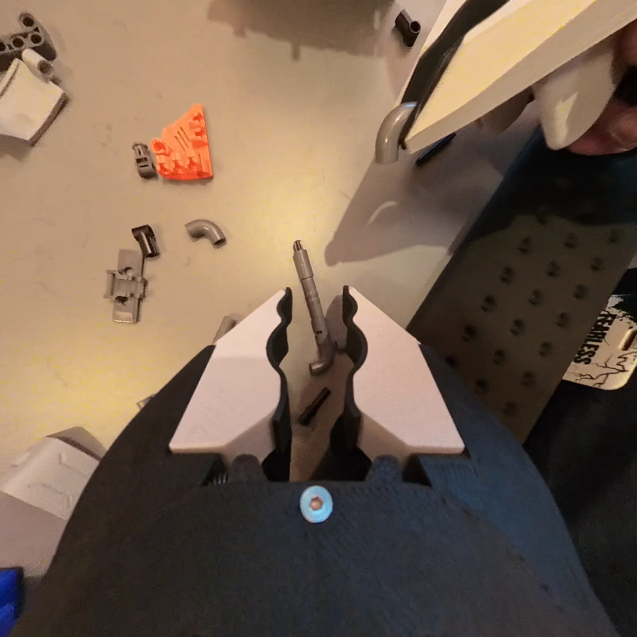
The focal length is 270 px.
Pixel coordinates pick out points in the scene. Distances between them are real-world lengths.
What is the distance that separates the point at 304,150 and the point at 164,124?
77 mm

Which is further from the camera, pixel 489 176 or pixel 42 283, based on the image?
pixel 489 176

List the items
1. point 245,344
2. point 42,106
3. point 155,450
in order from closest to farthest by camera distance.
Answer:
point 155,450 < point 245,344 < point 42,106

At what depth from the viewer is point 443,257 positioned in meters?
0.174

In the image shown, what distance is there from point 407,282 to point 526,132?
132 millimetres

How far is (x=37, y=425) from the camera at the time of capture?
0.140 m

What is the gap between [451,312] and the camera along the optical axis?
0.518 ft

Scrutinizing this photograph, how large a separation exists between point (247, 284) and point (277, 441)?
102mm

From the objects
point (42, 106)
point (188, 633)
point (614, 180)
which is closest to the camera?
point (188, 633)

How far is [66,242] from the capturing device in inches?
5.52

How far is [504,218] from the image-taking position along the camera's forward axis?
16.2cm

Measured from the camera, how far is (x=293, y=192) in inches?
6.22

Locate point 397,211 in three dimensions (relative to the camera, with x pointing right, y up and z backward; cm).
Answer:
(5.0, 6.7, -16.8)

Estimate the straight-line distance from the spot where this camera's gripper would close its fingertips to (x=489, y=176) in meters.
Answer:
0.140

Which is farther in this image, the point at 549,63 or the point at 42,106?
the point at 42,106

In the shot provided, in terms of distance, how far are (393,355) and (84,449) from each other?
0.562 ft

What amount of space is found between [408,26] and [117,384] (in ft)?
0.864

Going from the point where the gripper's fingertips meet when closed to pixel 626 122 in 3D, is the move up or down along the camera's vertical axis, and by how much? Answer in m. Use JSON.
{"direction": "up", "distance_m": 0.071}

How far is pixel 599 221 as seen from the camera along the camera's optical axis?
167 mm

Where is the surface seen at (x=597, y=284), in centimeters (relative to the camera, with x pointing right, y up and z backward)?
(17.5, 2.1, -16.8)

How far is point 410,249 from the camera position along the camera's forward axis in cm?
17.0

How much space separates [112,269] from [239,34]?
0.489ft

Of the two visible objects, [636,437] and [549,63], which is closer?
[549,63]

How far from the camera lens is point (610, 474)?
0.142 m

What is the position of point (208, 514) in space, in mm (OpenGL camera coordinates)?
(-20, -35, -48)

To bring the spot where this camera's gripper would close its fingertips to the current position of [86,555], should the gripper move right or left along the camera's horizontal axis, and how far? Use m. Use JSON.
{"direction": "left", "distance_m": 0.040}

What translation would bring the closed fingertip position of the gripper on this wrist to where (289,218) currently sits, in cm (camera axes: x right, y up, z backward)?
(-1.7, 4.4, -0.6)
